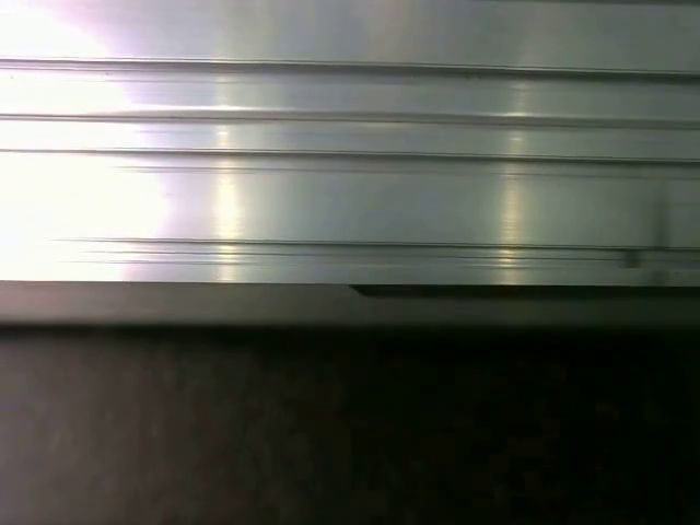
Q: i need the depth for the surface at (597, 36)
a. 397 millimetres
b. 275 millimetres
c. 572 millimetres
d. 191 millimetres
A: d
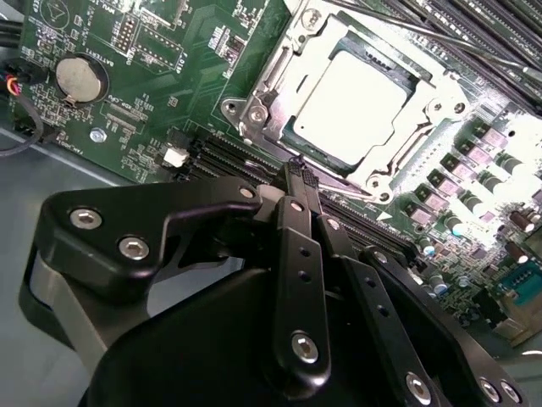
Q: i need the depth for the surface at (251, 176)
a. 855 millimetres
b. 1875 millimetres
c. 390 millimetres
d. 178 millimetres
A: d
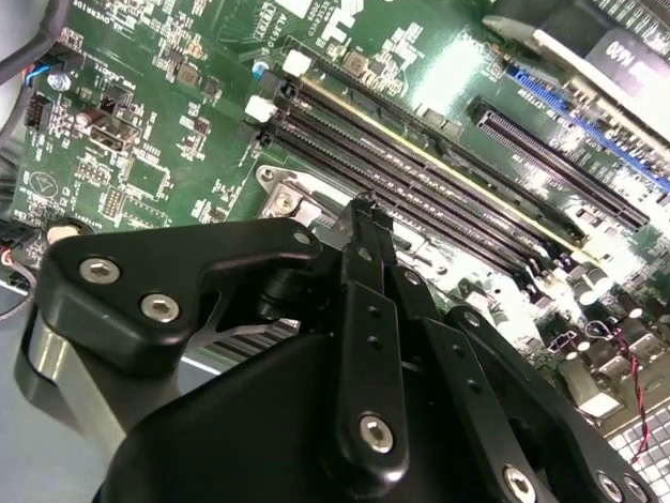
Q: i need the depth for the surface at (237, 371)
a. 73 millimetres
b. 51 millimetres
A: a
